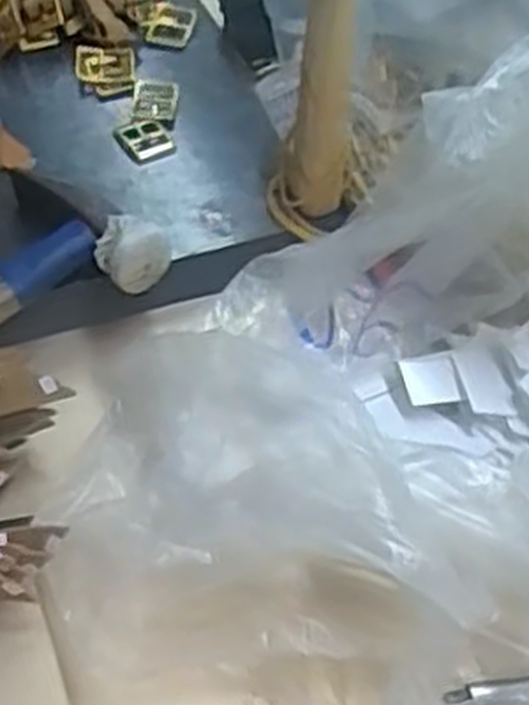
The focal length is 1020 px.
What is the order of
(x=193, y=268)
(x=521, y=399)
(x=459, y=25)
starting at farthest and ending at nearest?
(x=459, y=25)
(x=193, y=268)
(x=521, y=399)

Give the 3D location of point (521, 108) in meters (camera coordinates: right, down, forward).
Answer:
(0.102, -0.096, 0.432)

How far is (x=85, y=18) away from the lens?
0.593 meters

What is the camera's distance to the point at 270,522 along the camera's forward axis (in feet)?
1.115

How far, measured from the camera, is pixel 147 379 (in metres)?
0.436

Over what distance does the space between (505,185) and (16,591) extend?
0.830 ft

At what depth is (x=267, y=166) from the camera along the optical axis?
1.752 ft

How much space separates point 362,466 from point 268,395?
0.054 meters

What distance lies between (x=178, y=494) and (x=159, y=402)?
5.0 cm

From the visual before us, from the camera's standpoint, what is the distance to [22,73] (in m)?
0.586

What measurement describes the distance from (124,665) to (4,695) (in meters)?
0.046

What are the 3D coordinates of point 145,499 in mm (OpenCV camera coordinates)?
(-46, 57, 388)

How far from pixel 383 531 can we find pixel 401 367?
14.7 cm

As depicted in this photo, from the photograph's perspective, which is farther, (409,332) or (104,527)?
(409,332)

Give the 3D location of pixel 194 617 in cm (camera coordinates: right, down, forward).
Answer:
(-2.6, 10.1, 37.8)

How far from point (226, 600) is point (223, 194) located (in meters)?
0.222

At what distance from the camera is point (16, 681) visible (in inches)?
14.29

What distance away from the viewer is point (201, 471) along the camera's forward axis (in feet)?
1.257

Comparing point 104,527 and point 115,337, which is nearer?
point 104,527

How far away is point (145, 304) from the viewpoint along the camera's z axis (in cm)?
49.3

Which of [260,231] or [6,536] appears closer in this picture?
[6,536]

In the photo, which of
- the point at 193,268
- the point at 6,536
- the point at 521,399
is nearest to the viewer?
the point at 6,536

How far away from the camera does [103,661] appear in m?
0.357
